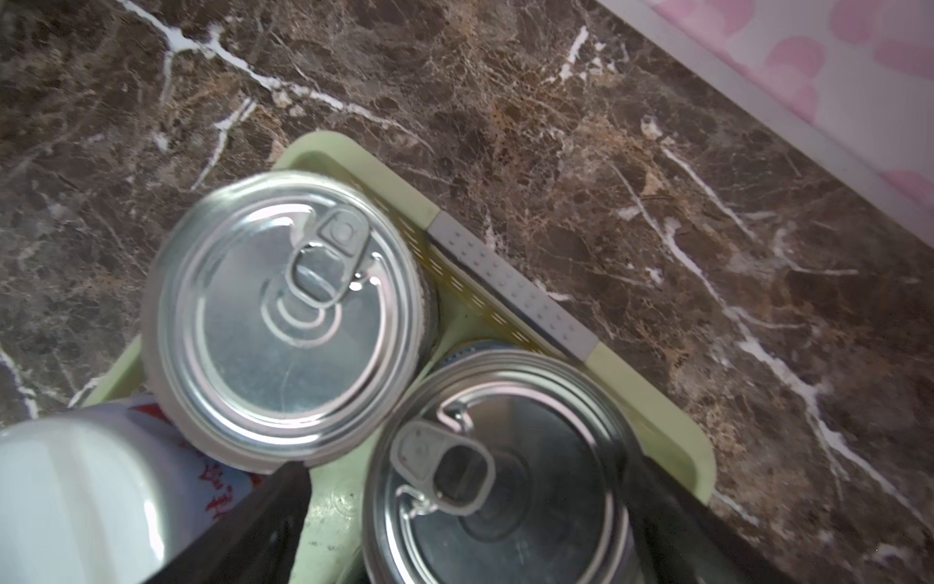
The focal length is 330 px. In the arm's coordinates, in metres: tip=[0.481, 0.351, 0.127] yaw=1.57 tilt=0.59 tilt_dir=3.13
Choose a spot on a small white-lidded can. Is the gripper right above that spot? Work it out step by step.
Small white-lidded can: pixel (112, 493)
Where the gripper would land: (463, 402)
Gap right in the picture ≈ -0.094 m
Gap up in the picture ≈ 0.000 m
Picture right, in the arm's axes = (cos(yaw), sin(yaw)) = (cos(1.57), sin(1.57)) = (0.001, 1.000)
Picture up, in the arm's axes = (-sin(yaw), cos(yaw)) = (-1.000, 0.001)
Move = gap right × picture right + gap up × picture up = -0.094 × (0.001, 1.000) + 0.000 × (-1.000, 0.001) = (0.000, -0.094) m
Goal = tip + move = (0.481, 0.351) + (0.000, -0.094) = (0.481, 0.257) m
Distance to move = √(0.000² + (-0.094)²) = 0.094 m
Lined up (within 0.02 m)? 0.094 ≥ 0.02, so no
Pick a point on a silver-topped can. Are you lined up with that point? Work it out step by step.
Silver-topped can: pixel (290, 317)
Where the gripper would land: (463, 402)
Gap right in the picture ≈ -0.052 m
Gap up in the picture ≈ 0.044 m
Picture right, in the arm's axes = (cos(yaw), sin(yaw)) = (cos(1.57), sin(1.57)) = (0.001, 1.000)
Picture up, in the arm's axes = (-sin(yaw), cos(yaw)) = (-1.000, 0.001)
Move = gap right × picture right + gap up × picture up = -0.052 × (0.001, 1.000) + 0.044 × (-1.000, 0.001) = (-0.044, -0.052) m
Goal = tip + move = (0.481, 0.351) + (-0.044, -0.052) = (0.437, 0.299) m
Distance to move = √((-0.044)² + (-0.052)²) = 0.068 m
Lined up (within 0.02 m)? 0.068 ≥ 0.02, so no
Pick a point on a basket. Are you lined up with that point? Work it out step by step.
Basket: pixel (530, 323)
Where the gripper would land: (463, 402)
Gap right in the picture ≈ 0.027 m
Gap up in the picture ≈ 0.044 m
Picture right, in the arm's axes = (cos(yaw), sin(yaw)) = (cos(1.57), sin(1.57)) = (0.001, 1.000)
Picture up, in the arm's axes = (-sin(yaw), cos(yaw)) = (-1.000, 0.001)
Move = gap right × picture right + gap up × picture up = 0.027 × (0.001, 1.000) + 0.044 × (-1.000, 0.001) = (-0.044, 0.027) m
Goal = tip + move = (0.481, 0.351) + (-0.044, 0.027) = (0.437, 0.378) m
Distance to move = √((-0.044)² + 0.027²) = 0.052 m
Lined up (within 0.02 m)? 0.052 ≥ 0.02, so no
